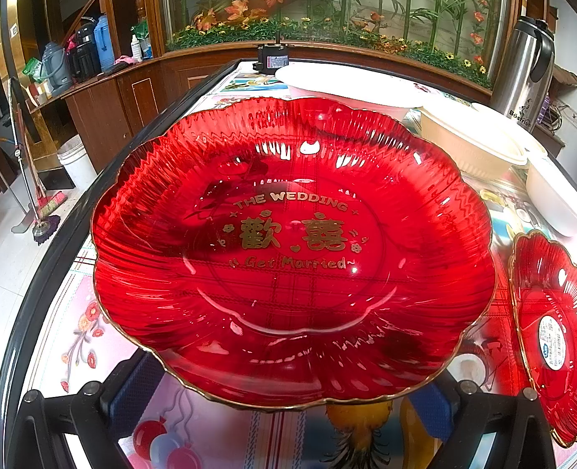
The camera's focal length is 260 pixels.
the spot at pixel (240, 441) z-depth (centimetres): 7.8
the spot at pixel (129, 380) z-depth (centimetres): 6.5
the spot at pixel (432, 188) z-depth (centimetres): 14.6
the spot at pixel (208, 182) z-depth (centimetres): 17.1
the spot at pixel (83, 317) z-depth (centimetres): 10.7
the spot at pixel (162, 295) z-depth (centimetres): 10.5
